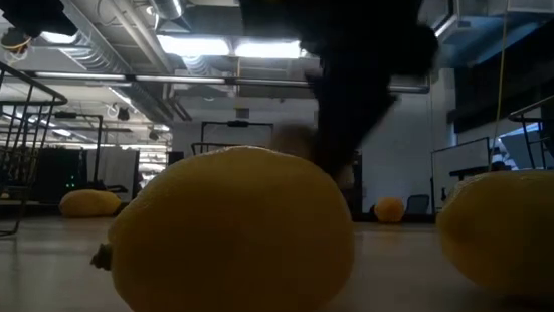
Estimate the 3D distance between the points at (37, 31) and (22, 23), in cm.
5.2
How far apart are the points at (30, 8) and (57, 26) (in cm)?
3.6
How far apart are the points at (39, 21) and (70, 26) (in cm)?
3.1
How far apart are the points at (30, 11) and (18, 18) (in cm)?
1.4
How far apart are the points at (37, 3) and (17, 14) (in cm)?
7.6
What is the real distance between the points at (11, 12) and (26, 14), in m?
0.02
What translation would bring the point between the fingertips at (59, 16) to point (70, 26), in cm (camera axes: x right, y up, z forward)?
-0.2, 0.0, 2.2
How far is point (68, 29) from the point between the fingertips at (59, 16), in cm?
2.2
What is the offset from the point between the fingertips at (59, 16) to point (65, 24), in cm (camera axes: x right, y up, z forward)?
-0.7, 0.2, 2.1
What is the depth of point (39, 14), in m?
0.33
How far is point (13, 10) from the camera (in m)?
0.33
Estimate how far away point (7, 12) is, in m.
0.33
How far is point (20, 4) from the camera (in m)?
0.33
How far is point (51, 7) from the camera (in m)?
0.33
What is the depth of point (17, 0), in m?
0.33
